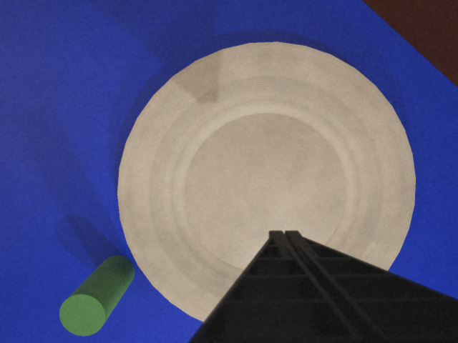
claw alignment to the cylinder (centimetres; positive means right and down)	-12.2, +6.5
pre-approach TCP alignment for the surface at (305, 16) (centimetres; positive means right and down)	+4.4, -15.5
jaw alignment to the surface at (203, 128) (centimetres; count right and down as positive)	-4.6, -5.8
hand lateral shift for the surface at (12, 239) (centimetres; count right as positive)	-22.9
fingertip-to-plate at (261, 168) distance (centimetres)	11.4
